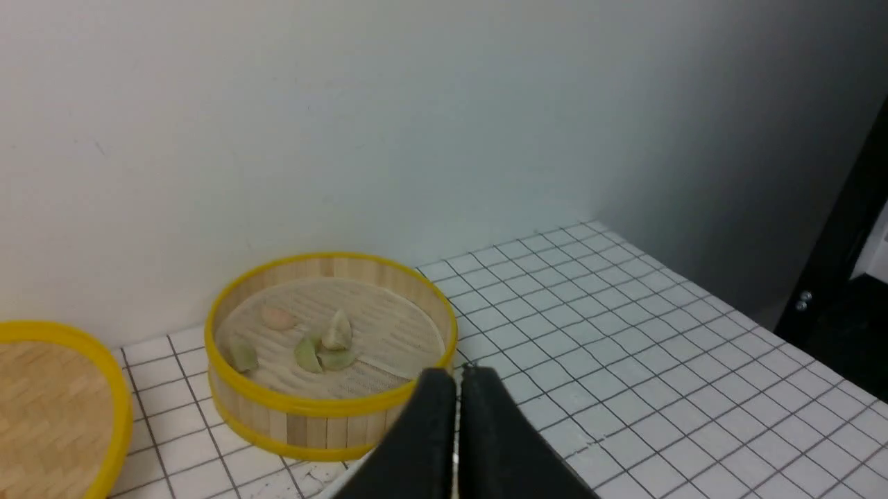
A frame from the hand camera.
Ignore everything else; how wide is the basket?
=> About 23.1 cm
Guess how far the basket is from the lens.
=> About 55.0 cm
